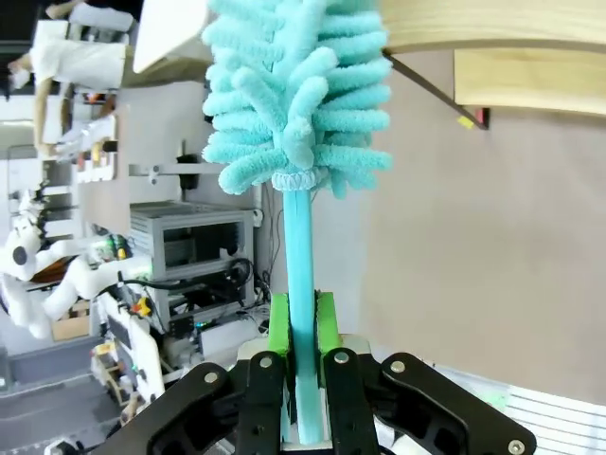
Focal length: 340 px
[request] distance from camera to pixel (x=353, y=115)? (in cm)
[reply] 10.6
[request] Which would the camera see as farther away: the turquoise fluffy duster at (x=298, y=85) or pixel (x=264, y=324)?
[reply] pixel (x=264, y=324)
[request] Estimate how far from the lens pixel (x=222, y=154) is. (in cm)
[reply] 11.2
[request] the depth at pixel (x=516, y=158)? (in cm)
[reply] 42.6
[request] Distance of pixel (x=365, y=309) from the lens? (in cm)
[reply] 63.5
